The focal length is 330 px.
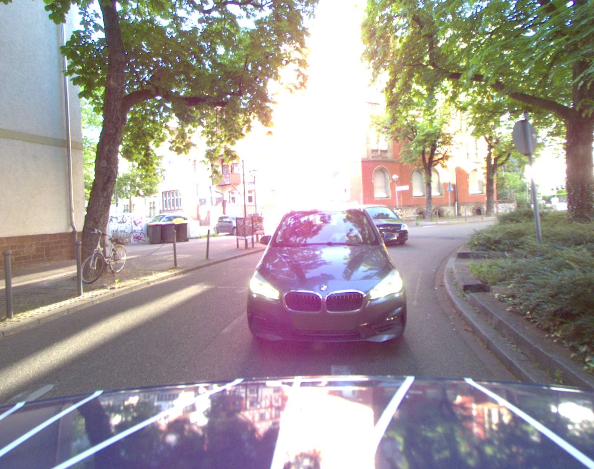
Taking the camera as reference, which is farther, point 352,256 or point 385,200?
point 385,200

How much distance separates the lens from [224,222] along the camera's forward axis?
80.6 ft

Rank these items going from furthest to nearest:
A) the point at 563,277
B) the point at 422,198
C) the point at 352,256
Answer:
the point at 422,198 > the point at 352,256 > the point at 563,277

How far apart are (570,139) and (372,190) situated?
1715cm

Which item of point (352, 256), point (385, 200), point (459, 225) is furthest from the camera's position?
point (385, 200)

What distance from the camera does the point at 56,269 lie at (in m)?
10.1

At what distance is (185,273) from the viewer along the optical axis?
907cm

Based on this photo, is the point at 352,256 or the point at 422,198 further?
the point at 422,198

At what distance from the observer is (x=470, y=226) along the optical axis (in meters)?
21.0

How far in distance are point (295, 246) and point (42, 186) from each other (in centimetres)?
936

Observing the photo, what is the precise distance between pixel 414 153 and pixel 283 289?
23678 millimetres

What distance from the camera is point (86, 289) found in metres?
7.29

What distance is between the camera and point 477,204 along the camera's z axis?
103 feet

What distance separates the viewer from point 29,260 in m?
9.94

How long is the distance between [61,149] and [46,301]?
20.7 feet

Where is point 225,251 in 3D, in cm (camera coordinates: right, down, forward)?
(-290, 66, 1366)

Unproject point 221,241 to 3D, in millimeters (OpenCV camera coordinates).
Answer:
(-4153, 333, 18534)

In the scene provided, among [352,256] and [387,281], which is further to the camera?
[352,256]

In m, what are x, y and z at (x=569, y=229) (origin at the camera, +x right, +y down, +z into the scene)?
(8.11, -0.18, 9.79)

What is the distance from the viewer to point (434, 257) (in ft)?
34.3

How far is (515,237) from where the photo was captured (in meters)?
8.31

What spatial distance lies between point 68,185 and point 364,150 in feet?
68.2

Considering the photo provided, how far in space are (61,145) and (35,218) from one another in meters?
2.49
